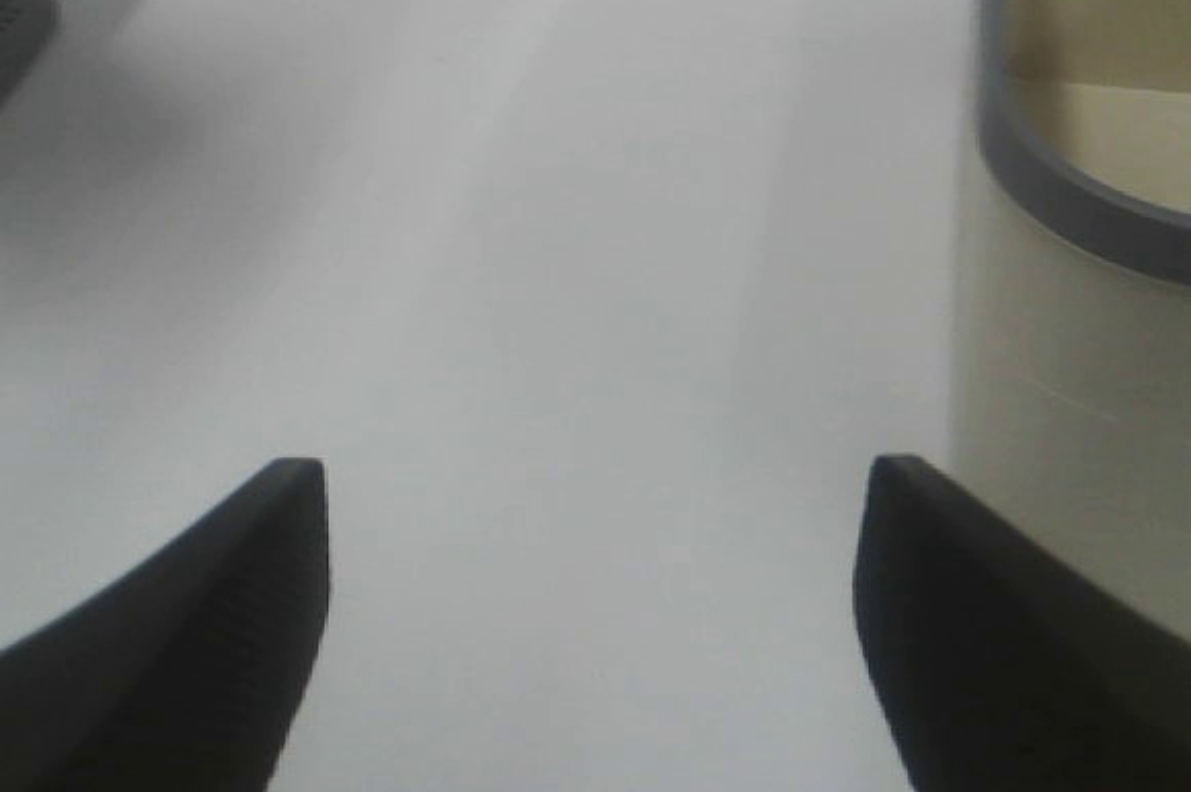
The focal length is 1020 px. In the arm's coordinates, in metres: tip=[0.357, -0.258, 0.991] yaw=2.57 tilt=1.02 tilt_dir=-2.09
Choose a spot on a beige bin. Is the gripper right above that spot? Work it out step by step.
Beige bin: at (1105, 319)
Where the gripper would land: below the picture
Gap right in the picture ≈ 0.123 m
Gap up in the picture ≈ 0.096 m
Picture right, in the arm's axes = (cos(yaw), sin(yaw)) = (cos(2.57), sin(2.57)) = (-0.841, 0.541)
Picture up, in the arm's axes = (-sin(yaw), cos(yaw)) = (-0.541, -0.841)
Move = gap right * picture right + gap up * picture up = 0.123 * (-0.841, 0.541) + 0.096 * (-0.541, -0.841) = (-0.155, -0.014) m
New position = tip + move = (0.357, -0.258) + (-0.155, -0.014) = (0.202, -0.272) m
Distance to move = sqrt((-0.155)^2 + (-0.014)^2) = 0.156 m
Lined up (within 0.02 m)? 0.156 >= 0.02, so no
